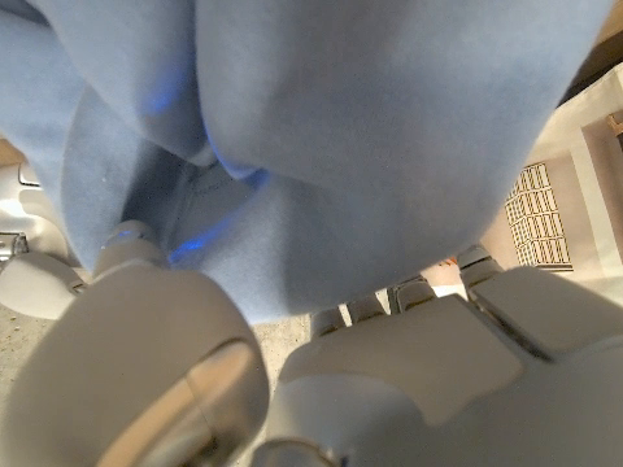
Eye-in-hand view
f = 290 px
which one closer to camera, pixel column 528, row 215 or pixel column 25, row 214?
Pixel column 25, row 214
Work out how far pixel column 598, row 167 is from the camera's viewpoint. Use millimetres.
309 millimeters
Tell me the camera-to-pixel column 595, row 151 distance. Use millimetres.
310 millimeters
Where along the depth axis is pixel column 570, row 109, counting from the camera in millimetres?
327 millimeters
